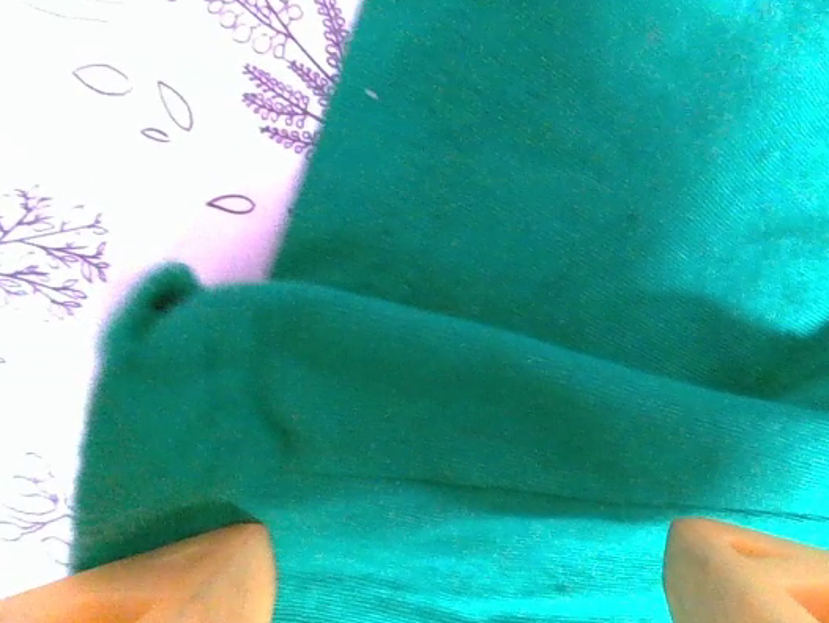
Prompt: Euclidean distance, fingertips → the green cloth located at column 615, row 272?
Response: Roughly 4.9 cm.

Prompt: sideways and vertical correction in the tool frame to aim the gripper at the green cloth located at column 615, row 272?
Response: 2.3 cm right / 3.6 cm up.

